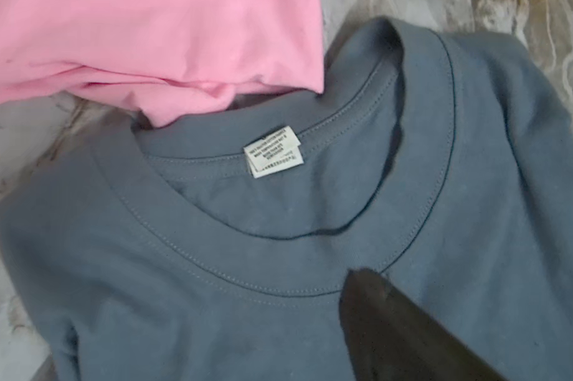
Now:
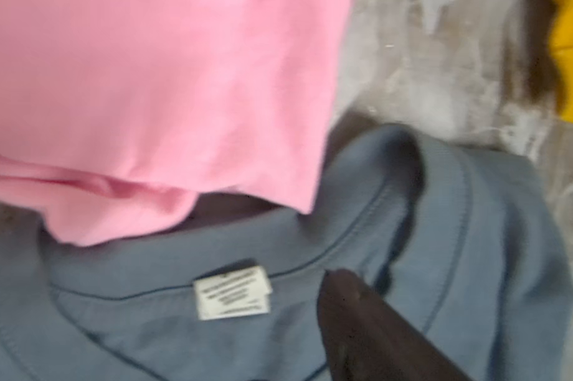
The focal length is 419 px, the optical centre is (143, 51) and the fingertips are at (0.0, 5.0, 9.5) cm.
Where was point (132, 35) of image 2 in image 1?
out of view
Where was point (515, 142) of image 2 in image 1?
[498, 27]
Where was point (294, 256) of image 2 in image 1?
[314, 117]
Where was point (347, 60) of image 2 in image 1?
out of view
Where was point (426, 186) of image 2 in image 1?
[405, 50]
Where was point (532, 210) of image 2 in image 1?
[510, 61]
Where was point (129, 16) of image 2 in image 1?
out of view
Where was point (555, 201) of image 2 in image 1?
[557, 69]
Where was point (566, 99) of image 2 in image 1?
out of view
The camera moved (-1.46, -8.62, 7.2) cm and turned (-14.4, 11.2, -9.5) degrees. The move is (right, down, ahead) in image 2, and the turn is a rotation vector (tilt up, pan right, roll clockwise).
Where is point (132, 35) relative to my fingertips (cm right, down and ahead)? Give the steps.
Match in image 1: out of view, so can't triangulate
Estimated depth ≈ 15.5 cm
Right of the camera = (x - centre x) × depth / focal length = (132 - 143) × 15.5 / 419 = -0.4 cm
Down from the camera = (y - centre y) × depth / focal length = (35 - 51) × 15.5 / 419 = -0.6 cm
Offset = (right, down, depth) - fingertips = (-0.4, -0.6, 15.5) - (0.0, 5.0, 9.5) = (-0.4, -5.6, 6.0) cm
Between the fingers? no
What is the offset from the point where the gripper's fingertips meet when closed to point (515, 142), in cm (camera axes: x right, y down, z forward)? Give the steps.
Match in image 1: (498, 27)
Lens distortion: small
Corrected for the turn = (498, 27) rotated by (14.4, -11.2, 9.5) degrees = (391, -24)
Shift in y = -24 - 142 = -166 px
Pixels from centre = -24 - 51 = -75 px
Depth = (focal length × move down - pixels from centre × move ahead) / shift = (419 × (-8.62) - (-75) × 7.2) / (-166) = (-3611.78 - (-540)) / (-166) = -3071.78 / (-166) = 18.5 cm
Right of the camera ≈ 16.5 cm
Down from the camera ≈ 3.8 cm
Offset = (right, down, depth) - fingertips = (16.5, 3.8, 18.5) - (0.0, 5.0, 9.5) = (16.5, -1.2, 9.0) cm
Between the fingers? no
